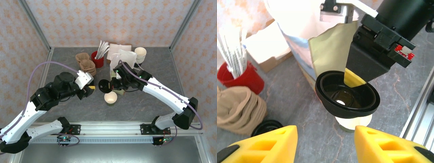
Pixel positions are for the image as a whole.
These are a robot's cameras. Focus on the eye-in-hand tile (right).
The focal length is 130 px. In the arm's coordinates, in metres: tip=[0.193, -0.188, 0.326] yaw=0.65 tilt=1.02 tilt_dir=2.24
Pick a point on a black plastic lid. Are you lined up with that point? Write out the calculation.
Black plastic lid: at (347, 94)
Spot straight below the gripper: (332, 156)
Offset right in the image ~ 0.030 m
Offset up in the image ~ 0.074 m
Image right, in the arm's axes = (cos(yaw), sin(yaw)) = (cos(0.65), sin(0.65)) = (0.796, 0.605)
Image up, in the arm's axes = (-sin(yaw), cos(yaw)) = (-0.605, 0.796)
Move = offset right * image right + offset up * image up = 0.030 * (0.796, 0.605) + 0.074 * (-0.605, 0.796) = (-0.021, 0.077) m
Goal = tip + move = (0.193, -0.188) + (-0.021, 0.077) = (0.172, -0.111) m
Length of the move = sqrt((-0.021)**2 + 0.077**2) = 0.080 m
Lined up (within 0.02 m)? 0.080 >= 0.02, so no
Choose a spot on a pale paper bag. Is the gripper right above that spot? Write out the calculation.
Pale paper bag: at (329, 47)
Spot straight below the gripper: (332, 156)
Offset right in the image ~ 0.003 m
Offset up in the image ~ 0.177 m
Image right, in the arm's axes = (cos(yaw), sin(yaw)) = (cos(0.65), sin(0.65)) = (0.796, 0.605)
Image up, in the arm's axes = (-sin(yaw), cos(yaw)) = (-0.605, 0.796)
Move = offset right * image right + offset up * image up = 0.003 * (0.796, 0.605) + 0.177 * (-0.605, 0.796) = (-0.105, 0.143) m
Goal = tip + move = (0.193, -0.188) + (-0.105, 0.143) = (0.088, -0.045) m
Length of the move = sqrt((-0.105)**2 + 0.143**2) = 0.177 m
Lined up (within 0.02 m)? 0.177 >= 0.02, so no
